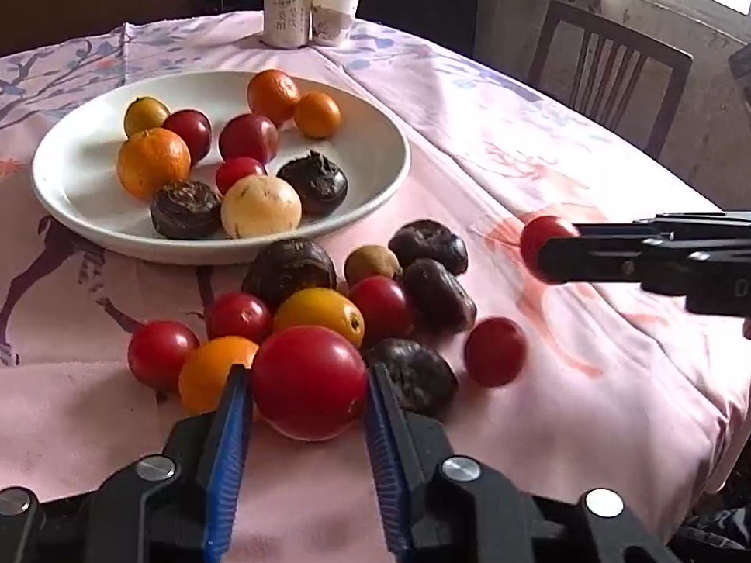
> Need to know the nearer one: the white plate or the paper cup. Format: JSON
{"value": "white plate"}
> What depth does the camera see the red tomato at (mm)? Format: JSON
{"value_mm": 108}
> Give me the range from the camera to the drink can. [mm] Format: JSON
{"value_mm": 586}
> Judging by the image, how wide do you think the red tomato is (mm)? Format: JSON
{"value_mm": 28}
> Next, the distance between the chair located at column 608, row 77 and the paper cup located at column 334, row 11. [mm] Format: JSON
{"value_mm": 655}
